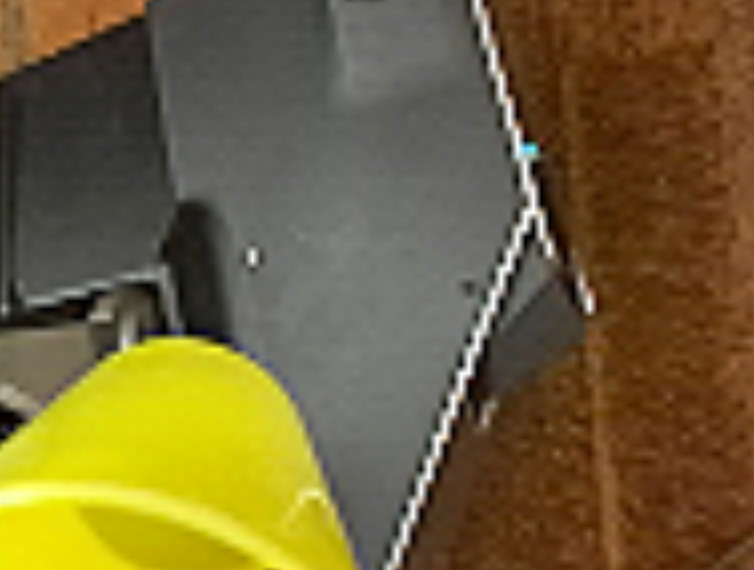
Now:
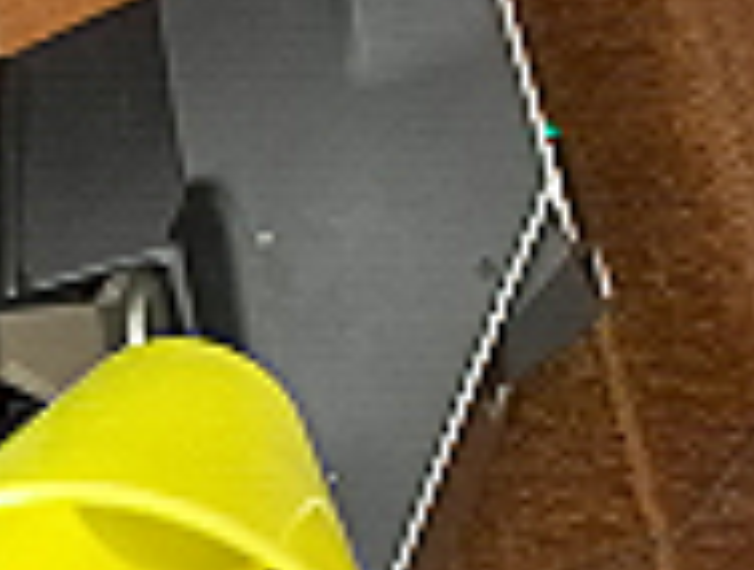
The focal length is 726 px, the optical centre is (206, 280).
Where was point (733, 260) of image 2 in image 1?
out of view
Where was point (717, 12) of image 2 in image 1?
out of view
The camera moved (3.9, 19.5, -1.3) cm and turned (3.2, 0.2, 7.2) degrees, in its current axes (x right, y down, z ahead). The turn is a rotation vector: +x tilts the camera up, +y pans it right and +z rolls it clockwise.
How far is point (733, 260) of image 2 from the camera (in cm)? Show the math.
Match in image 1: out of view, so can't triangulate
Depth ≈ 62.2 cm
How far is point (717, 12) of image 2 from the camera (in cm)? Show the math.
Match in image 1: out of view, so can't triangulate
Depth ≈ 62.9 cm
